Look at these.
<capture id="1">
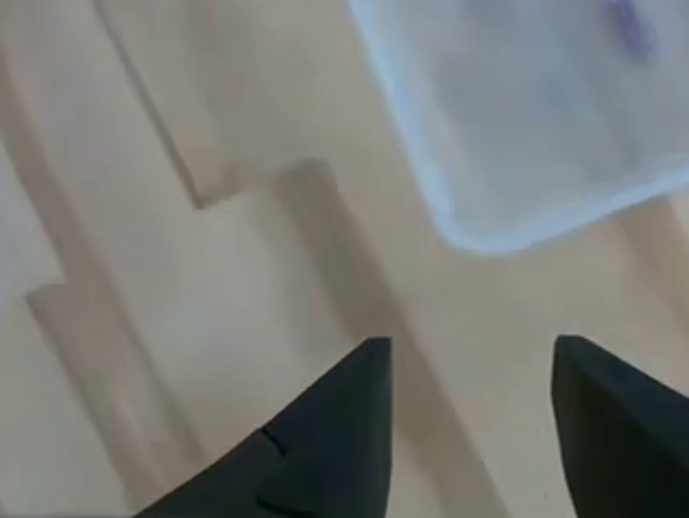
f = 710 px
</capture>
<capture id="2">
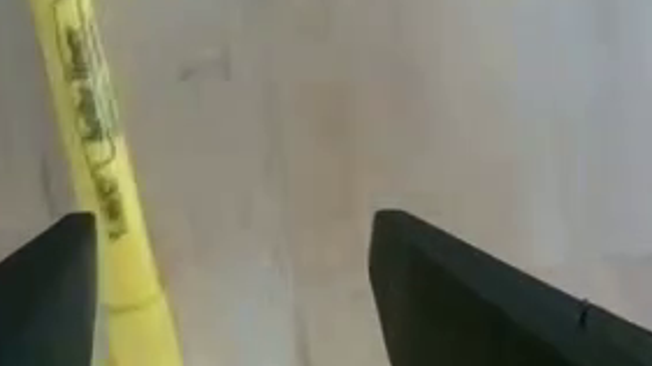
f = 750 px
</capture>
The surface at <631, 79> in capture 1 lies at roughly 9.6 in from the camera.
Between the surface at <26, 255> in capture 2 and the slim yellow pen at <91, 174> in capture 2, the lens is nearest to the surface at <26, 255> in capture 2.
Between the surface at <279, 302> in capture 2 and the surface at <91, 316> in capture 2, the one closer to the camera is the surface at <91, 316> in capture 2.
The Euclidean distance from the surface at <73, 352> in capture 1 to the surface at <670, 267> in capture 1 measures 7.7 in.
